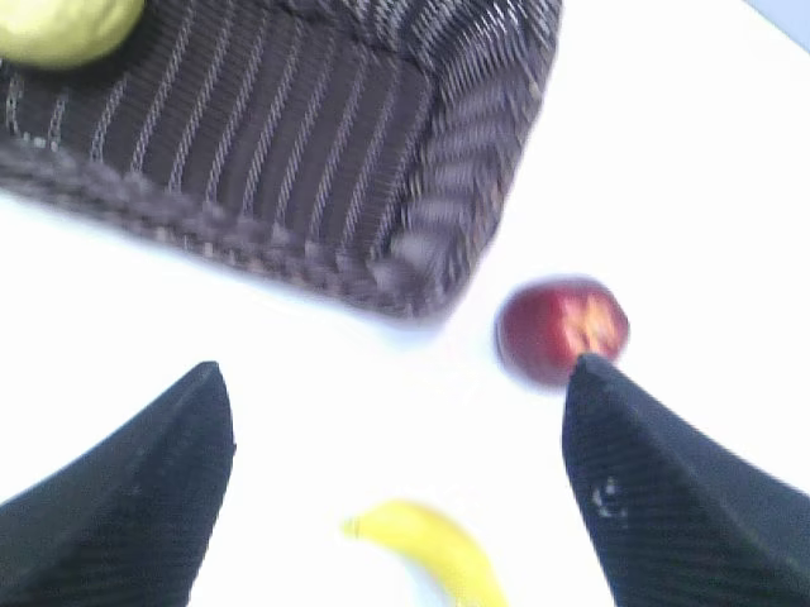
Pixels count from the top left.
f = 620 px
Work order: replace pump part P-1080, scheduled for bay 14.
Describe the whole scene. A dark woven basket sits on a white surface with a yellow-green round item inside it, partly cut off by the edge of the view. A red apple and a yellow banana lie outside the basket. Two dark gripper fingers reach in from the lower corners.
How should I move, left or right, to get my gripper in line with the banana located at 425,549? right
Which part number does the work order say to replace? The work order says to replace part P-1080.
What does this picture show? It shows a gripper's view of a white surface with a dark basket, a red apple and a banana.
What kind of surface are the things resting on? They are resting on a plain, bright white surface.
